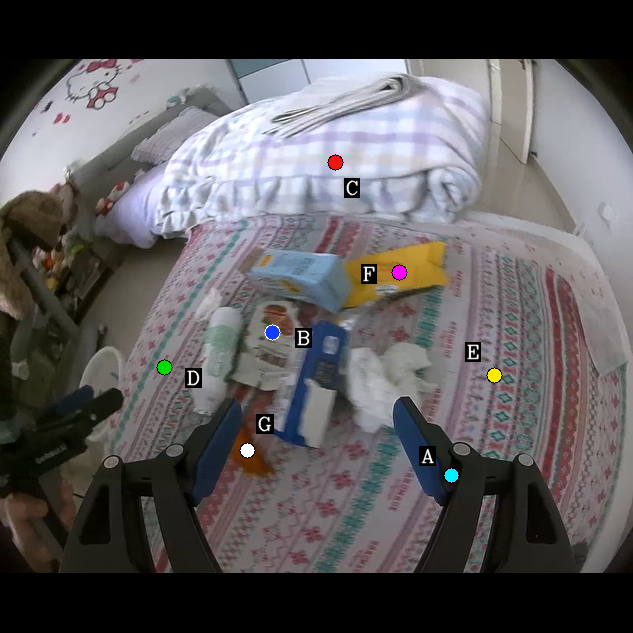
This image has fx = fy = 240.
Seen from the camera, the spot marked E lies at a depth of 0.18 meters.
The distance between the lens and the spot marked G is 0.18 meters.
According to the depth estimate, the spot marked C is 0.23 meters from the camera.
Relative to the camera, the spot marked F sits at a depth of 0.22 meters.
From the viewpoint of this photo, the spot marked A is 0.06 meters away.
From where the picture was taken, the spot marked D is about 0.27 meters away.
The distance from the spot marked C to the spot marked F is 0.16 meters.
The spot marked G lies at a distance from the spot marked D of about 0.18 meters.
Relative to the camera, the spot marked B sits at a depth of 0.25 meters.
